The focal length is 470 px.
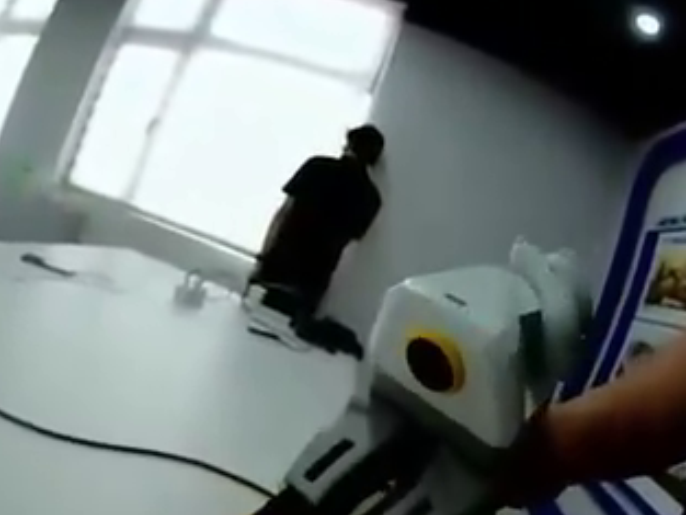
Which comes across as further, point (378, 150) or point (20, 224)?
point (378, 150)

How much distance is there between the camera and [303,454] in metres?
0.192

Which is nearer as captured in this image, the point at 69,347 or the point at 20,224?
the point at 69,347

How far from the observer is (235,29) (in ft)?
8.654

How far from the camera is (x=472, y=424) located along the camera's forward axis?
0.168 meters

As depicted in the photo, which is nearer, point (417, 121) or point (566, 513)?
point (566, 513)

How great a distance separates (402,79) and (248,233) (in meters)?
1.244

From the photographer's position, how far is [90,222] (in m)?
2.639

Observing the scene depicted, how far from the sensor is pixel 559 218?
7.689 feet

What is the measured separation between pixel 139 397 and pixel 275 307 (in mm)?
1366

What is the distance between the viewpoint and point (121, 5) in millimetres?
2688

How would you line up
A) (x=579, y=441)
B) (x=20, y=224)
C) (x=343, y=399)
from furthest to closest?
(x=20, y=224) > (x=343, y=399) > (x=579, y=441)

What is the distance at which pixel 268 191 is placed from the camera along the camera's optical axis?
2574 millimetres

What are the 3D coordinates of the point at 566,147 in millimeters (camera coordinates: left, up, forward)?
(-1278, 664, 2363)

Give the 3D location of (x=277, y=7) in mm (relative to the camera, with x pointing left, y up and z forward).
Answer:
(294, 1589, 2616)

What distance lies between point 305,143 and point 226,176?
49.0cm

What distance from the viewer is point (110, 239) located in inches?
103.07

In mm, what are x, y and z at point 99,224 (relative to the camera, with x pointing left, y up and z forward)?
(1492, 260, 2631)

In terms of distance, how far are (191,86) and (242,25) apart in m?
0.518

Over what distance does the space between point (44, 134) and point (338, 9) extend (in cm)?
212.0

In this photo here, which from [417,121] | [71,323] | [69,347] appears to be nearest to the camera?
[69,347]

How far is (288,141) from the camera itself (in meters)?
2.574

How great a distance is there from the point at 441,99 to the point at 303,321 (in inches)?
58.90
